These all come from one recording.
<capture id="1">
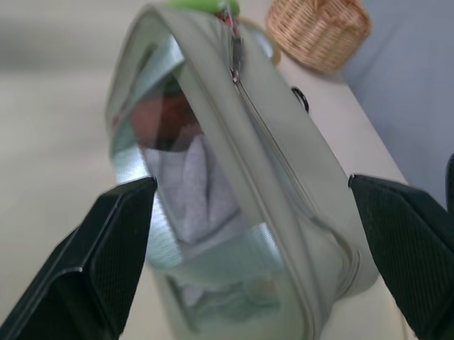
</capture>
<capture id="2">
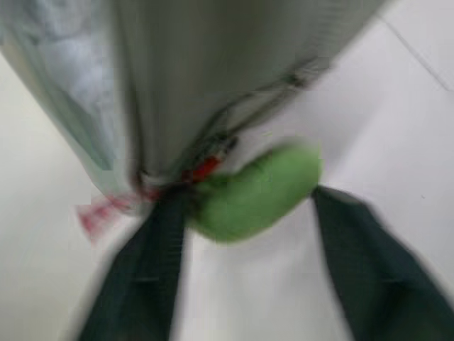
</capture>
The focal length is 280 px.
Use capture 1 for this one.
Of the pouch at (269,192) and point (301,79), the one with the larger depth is point (301,79).
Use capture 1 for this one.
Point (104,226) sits 6cm from the camera.
